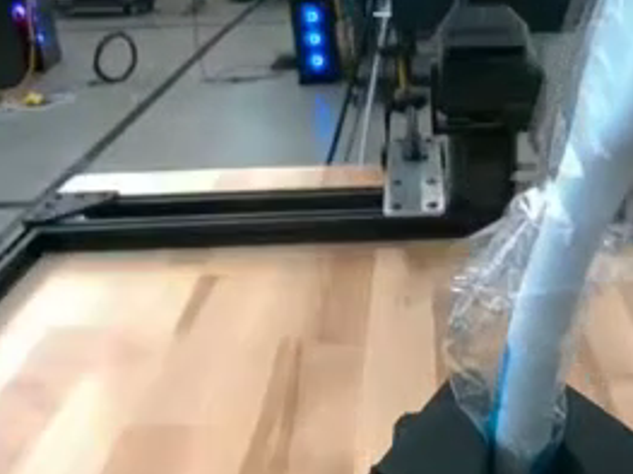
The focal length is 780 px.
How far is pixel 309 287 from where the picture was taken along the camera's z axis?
61.7cm

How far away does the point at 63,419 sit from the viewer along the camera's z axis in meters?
0.497

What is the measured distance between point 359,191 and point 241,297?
6.69 inches

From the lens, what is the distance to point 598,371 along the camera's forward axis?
484 millimetres

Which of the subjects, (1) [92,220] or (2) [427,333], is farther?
(1) [92,220]

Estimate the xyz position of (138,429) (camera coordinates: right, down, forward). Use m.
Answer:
(-0.104, 0.115, 0.480)

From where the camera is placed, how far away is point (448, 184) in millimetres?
662

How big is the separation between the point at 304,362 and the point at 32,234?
12.38 inches

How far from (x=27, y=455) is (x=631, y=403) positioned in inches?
14.06

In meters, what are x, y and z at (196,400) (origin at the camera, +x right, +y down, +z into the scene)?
(-0.073, 0.103, 0.501)

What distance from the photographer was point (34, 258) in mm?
715

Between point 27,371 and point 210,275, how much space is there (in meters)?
0.159

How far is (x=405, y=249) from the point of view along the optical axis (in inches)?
26.04

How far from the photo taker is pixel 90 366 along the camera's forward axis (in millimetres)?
552

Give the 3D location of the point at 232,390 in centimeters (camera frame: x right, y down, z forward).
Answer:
(-5.2, 9.8, 50.4)

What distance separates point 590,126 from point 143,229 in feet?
2.138

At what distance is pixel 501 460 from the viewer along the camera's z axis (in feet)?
0.278

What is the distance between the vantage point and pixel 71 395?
1.710 ft
